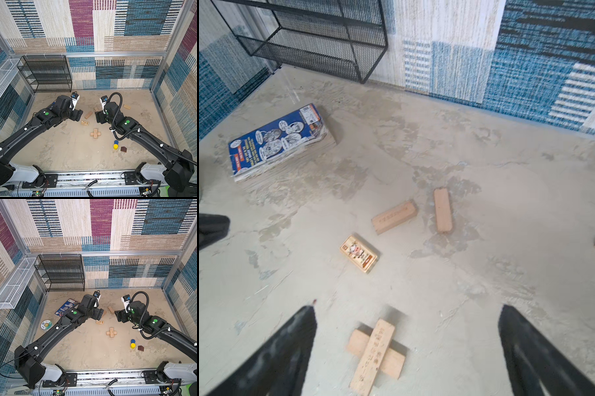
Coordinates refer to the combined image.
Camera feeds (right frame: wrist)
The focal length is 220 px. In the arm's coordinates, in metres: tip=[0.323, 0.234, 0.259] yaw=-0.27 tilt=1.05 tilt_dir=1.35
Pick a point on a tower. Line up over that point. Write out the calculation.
Tower: pixel (375, 353)
Spot straight below the gripper: (420, 342)
Offset right in the image ≈ -0.055 m
Offset up in the image ≈ -0.011 m
Image right, in the arm's axes = (cos(yaw), sin(yaw)) = (cos(-0.27), sin(-0.27)) = (0.964, -0.267)
Image up, in the arm's axes = (-sin(yaw), cos(yaw)) = (0.267, 0.964)
Move = offset right × image right + offset up × image up = -0.055 × (0.964, -0.267) + (-0.011) × (0.267, 0.964) = (-0.056, 0.004) m
Goal = tip + move = (0.323, 0.234) + (-0.056, 0.004) = (0.267, 0.238) m
Distance to move = √((-0.056)² + 0.004²) = 0.056 m
Lined up already (within 0.02 m)? 0.056 ≥ 0.02, so no
